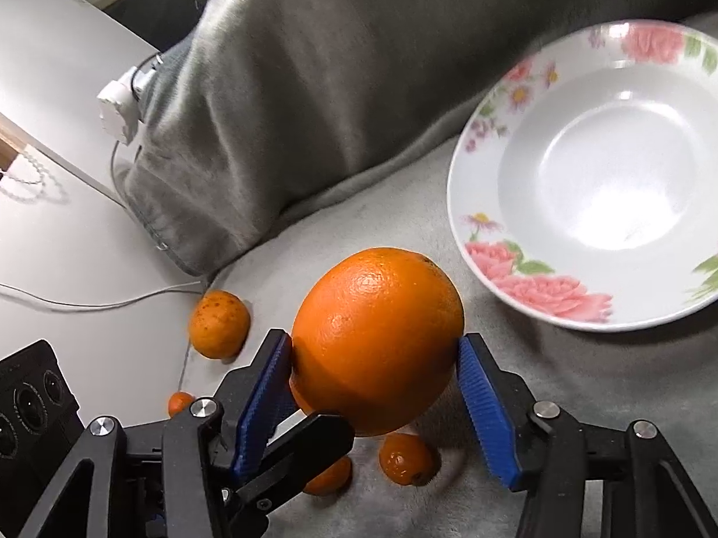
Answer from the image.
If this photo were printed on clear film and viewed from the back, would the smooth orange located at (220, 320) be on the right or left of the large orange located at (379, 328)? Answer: Right
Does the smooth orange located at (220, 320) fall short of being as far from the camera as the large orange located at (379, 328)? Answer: No
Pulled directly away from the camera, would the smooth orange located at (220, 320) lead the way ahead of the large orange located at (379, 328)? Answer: Yes
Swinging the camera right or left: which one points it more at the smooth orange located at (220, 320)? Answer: Left
